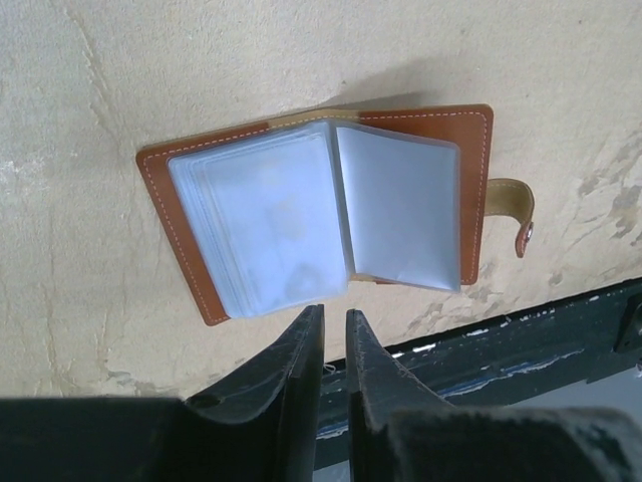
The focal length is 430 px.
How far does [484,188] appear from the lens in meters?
0.20

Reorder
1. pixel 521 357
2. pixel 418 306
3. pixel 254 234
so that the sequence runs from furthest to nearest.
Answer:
pixel 521 357 > pixel 418 306 > pixel 254 234

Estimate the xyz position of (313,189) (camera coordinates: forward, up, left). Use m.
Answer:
(0.205, 0.024, 0.003)

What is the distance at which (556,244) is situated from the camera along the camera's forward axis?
0.30 m

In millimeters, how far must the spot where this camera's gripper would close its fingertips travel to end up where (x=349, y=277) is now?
97

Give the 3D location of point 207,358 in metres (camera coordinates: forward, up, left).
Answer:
(0.265, -0.071, 0.068)

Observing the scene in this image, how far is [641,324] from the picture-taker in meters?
0.37

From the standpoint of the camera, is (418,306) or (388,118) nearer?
(388,118)

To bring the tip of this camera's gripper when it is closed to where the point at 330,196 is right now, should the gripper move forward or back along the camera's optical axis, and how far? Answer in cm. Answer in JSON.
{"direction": "forward", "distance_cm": 6.2}

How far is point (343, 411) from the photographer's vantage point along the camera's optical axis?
1.070ft

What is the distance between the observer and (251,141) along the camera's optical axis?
19.0cm

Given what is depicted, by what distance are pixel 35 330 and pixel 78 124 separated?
0.11 m

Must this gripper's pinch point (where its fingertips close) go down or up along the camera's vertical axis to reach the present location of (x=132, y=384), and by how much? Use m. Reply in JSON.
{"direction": "down", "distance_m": 0.058}

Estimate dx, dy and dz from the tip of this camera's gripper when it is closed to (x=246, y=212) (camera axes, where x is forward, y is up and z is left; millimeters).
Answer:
(55, 39, 39)

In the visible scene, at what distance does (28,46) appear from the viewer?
0.526 feet

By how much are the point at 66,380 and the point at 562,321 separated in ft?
1.17

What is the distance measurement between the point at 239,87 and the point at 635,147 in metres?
0.25

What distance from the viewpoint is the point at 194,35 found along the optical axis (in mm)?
171

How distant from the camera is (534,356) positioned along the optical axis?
0.36m

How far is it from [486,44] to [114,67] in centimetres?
16.4

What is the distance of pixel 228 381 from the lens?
0.281 feet

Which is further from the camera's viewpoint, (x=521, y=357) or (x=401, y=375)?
(x=521, y=357)

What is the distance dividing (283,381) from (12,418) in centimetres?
5.4

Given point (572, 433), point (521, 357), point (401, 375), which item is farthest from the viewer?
point (521, 357)

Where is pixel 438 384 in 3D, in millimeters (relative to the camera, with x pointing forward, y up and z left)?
(341, -116, -96)

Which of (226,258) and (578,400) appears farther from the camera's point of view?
(578,400)

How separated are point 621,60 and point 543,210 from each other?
0.10 m
